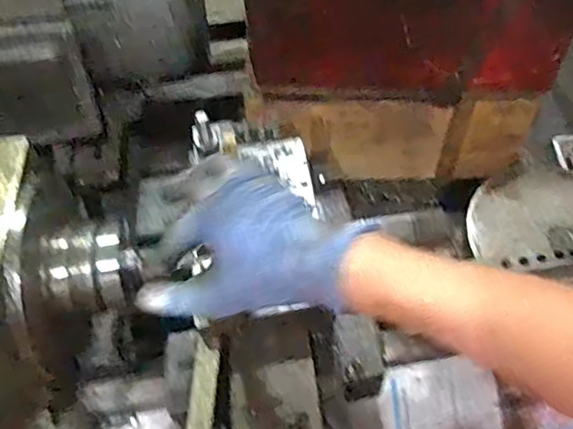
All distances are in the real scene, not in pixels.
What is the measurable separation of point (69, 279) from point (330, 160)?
0.38 metres

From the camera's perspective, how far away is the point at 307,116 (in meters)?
0.67

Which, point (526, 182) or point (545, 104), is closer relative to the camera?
point (526, 182)

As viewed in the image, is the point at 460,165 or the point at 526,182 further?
the point at 460,165

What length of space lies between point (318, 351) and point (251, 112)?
29.4cm

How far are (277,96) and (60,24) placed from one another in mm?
239

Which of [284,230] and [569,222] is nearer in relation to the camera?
[284,230]

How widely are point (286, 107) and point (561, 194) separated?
0.32 metres

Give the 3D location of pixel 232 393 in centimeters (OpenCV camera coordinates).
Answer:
(-4.0, 13.7, 48.3)

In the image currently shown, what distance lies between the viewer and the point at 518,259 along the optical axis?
0.54m

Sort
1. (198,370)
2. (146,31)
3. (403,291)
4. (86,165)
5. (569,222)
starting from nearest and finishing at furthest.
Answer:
(403,291) < (198,370) < (569,222) < (146,31) < (86,165)

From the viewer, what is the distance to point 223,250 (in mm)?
352

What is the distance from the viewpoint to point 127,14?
62.7cm

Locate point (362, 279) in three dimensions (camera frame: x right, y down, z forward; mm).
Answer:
(47, 36, 343)

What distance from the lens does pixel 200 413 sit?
1.502ft

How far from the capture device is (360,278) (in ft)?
1.12

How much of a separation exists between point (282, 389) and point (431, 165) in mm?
383

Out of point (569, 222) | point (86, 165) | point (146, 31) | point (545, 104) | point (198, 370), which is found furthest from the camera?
point (545, 104)

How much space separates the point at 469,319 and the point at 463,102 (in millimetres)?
388

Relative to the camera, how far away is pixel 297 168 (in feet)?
1.80

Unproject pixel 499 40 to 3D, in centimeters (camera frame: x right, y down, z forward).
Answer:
(22.8, -18.6, 56.2)

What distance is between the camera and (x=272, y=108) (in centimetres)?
66.1

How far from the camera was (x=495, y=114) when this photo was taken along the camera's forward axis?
670 mm
